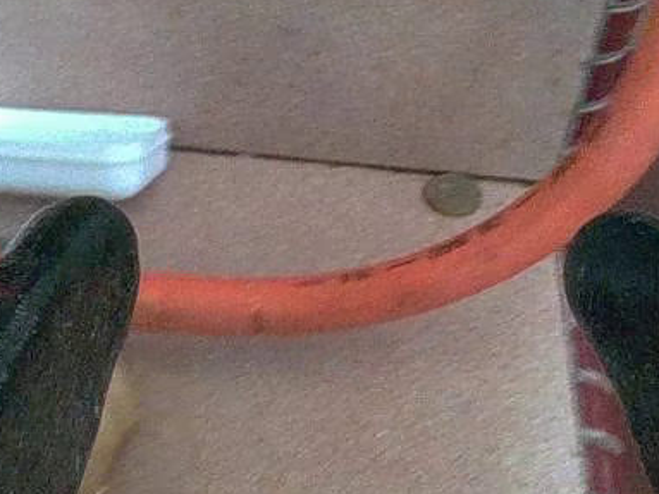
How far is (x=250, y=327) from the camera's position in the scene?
0.215 meters

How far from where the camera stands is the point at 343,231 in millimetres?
283

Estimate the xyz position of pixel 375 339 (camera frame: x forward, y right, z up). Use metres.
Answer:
(0.252, 0.016, -0.033)

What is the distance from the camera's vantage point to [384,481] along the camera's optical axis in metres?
0.221

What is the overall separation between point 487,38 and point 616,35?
44 mm

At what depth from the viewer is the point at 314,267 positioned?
0.271 meters

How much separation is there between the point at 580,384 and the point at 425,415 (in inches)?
2.12

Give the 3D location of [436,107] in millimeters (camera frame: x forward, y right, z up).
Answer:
(278, 43, 56)

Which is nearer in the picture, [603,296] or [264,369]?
[603,296]

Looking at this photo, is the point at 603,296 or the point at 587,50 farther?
the point at 587,50

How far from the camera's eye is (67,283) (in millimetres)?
77

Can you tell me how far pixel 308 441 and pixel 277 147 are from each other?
134 mm

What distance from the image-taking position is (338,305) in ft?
0.696

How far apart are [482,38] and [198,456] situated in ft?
0.574

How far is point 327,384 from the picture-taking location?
239 millimetres

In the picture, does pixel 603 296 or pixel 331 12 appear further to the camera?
pixel 331 12

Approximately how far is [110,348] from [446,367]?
0.170 m

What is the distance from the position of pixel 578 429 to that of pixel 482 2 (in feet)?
0.486

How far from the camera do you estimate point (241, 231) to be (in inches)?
11.08

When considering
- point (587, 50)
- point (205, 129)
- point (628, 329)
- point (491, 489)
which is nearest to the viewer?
point (628, 329)

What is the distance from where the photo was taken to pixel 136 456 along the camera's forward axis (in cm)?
22.0

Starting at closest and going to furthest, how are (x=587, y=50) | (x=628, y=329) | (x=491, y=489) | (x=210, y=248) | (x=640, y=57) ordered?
(x=628, y=329), (x=640, y=57), (x=491, y=489), (x=587, y=50), (x=210, y=248)

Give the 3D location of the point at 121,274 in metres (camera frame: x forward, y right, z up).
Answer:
(0.097, -0.029, -0.004)
